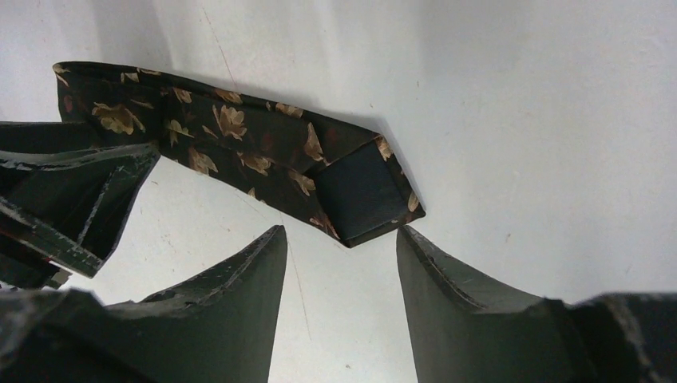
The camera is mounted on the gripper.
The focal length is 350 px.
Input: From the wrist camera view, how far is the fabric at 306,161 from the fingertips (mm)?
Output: approx. 86 millimeters
